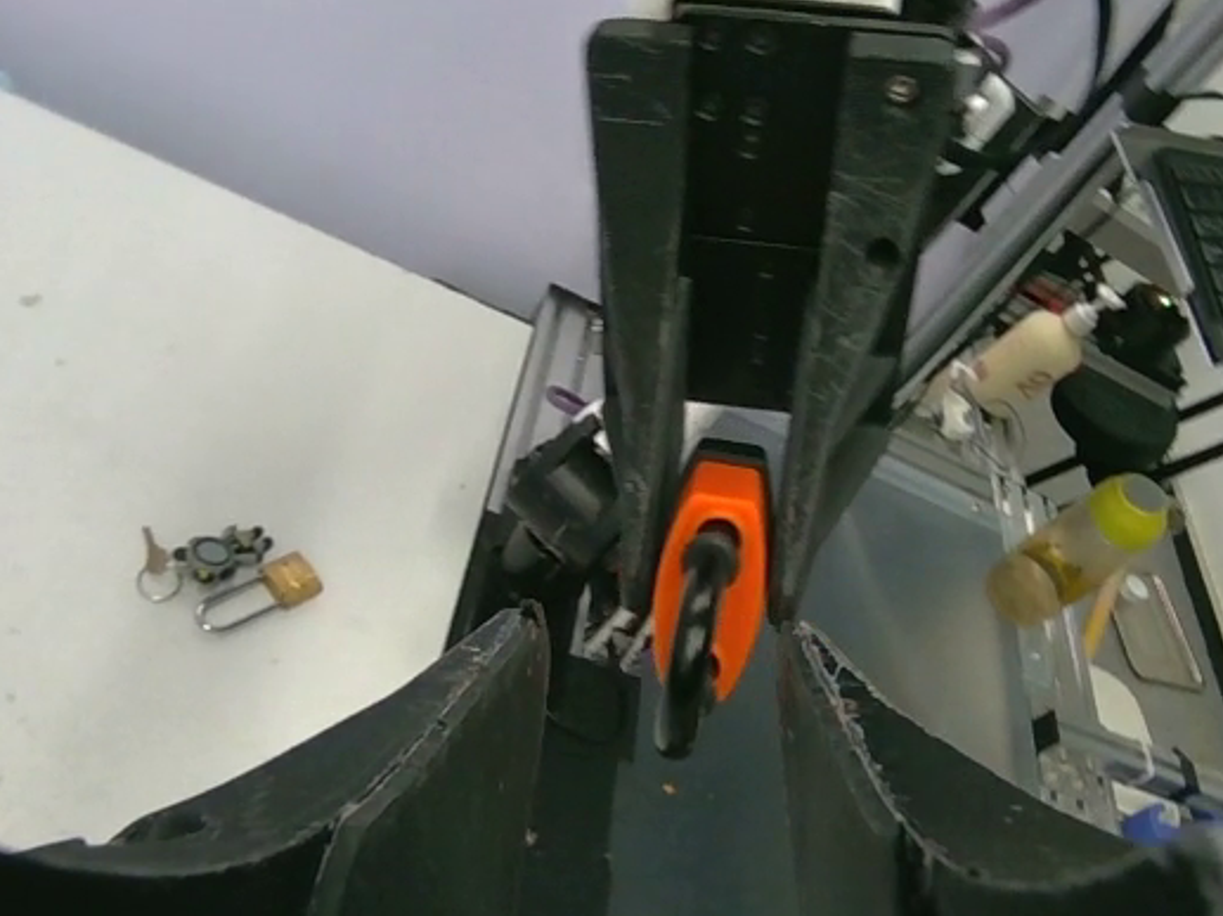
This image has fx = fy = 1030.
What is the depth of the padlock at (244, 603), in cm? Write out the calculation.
Real size ≈ 7.2 cm
Edges: (199, 626), (313, 569)
Apparent size = sqrt((313 - 199)^2 + (626 - 569)^2) = 127 px
Distance from the camera = focal length * real size / apparent size = 1030 * 7.2 / 127 = 58.4 cm
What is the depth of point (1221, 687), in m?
2.587
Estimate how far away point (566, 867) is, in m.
0.612
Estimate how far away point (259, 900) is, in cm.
5.6
